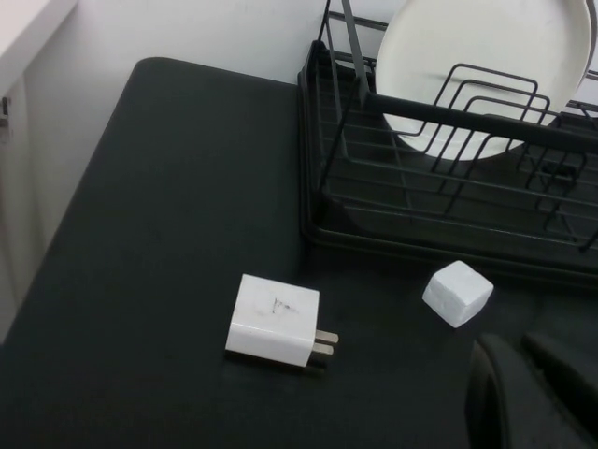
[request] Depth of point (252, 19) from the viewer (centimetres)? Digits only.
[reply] 64.2
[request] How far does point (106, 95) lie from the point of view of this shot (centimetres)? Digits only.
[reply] 70.0
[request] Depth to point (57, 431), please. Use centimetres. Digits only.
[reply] 30.2
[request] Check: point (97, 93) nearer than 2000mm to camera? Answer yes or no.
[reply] Yes
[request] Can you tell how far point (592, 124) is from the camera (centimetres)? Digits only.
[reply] 72.9
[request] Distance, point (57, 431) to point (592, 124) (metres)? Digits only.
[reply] 0.706
